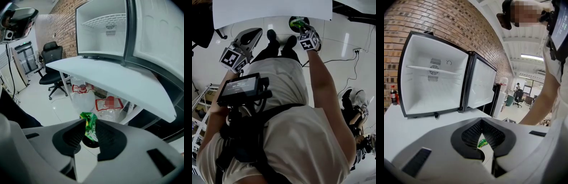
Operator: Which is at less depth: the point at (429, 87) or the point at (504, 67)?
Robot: The point at (429, 87) is in front.
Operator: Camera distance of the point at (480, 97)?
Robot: Around 1.7 feet.
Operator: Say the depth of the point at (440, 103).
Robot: Somewhere near 1.3 feet.
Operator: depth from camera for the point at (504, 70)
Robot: Close to 7.0 feet.
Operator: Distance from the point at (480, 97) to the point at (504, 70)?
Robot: About 7.4 feet, straight-line.
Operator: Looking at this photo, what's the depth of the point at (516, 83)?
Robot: It's 11.5 feet away.
